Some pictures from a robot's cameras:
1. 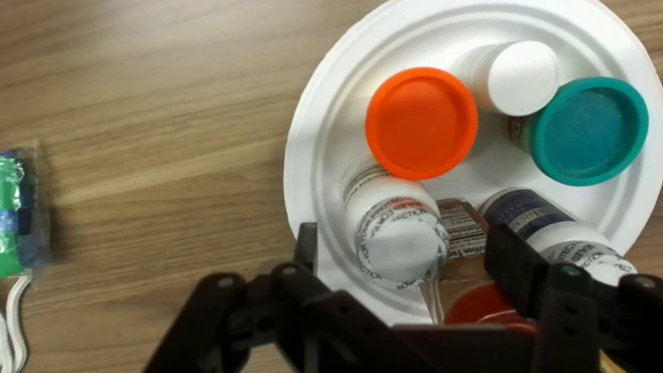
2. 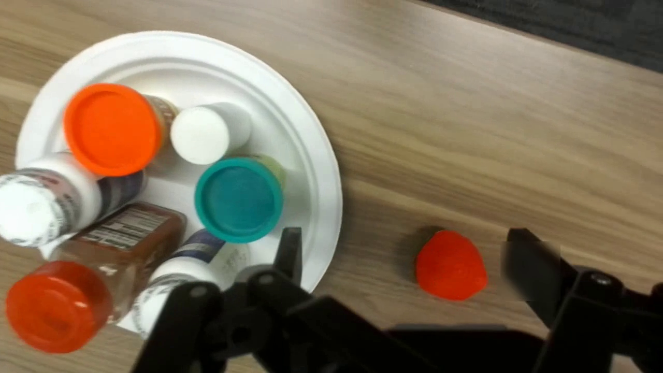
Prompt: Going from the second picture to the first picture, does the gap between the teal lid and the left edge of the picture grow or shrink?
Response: Grow

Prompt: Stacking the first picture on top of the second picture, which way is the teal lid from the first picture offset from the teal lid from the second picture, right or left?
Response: Right

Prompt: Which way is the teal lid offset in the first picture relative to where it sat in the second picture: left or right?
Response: Right

